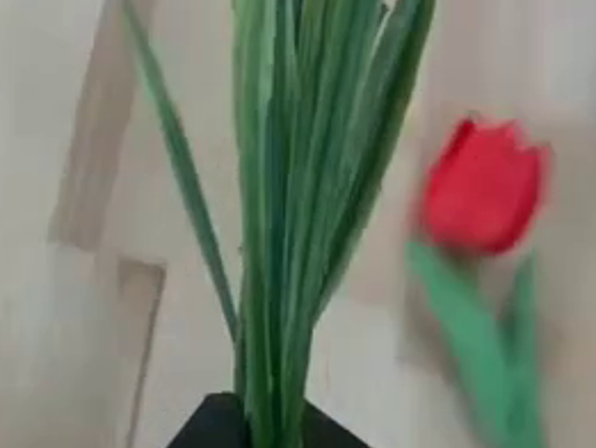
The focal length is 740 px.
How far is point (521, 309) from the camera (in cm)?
28.2
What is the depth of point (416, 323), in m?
0.28
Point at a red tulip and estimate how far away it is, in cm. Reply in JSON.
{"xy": [482, 188], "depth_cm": 27.4}
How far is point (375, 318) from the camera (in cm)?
28.1
